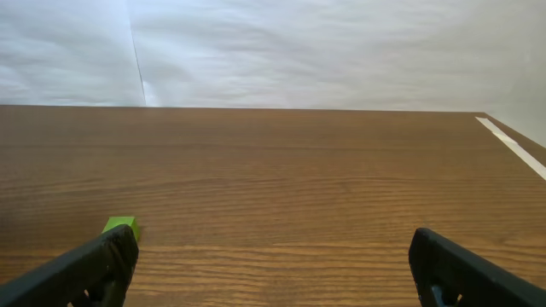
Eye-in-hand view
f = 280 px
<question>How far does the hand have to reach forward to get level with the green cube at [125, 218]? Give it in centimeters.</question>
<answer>16.0 centimeters</answer>
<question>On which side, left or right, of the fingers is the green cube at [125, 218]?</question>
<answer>left</answer>
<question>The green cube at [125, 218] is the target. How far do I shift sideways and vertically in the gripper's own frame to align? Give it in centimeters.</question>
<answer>16.3 centimeters left, 13.1 centimeters down</answer>
